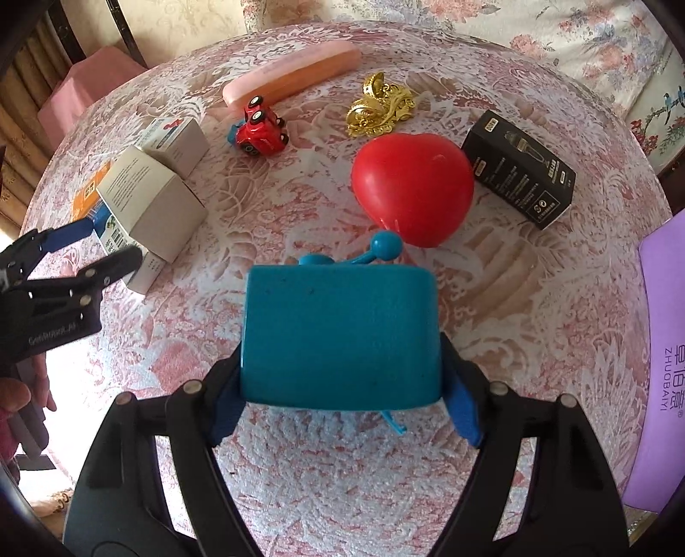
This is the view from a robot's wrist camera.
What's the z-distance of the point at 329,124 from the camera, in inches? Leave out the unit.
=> 7.6
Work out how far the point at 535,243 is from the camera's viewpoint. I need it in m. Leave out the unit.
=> 0.175
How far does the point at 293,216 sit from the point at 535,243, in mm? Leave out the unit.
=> 189
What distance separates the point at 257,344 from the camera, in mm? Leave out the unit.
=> 78
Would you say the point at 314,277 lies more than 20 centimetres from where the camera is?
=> no
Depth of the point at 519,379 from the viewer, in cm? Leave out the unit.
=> 13.3
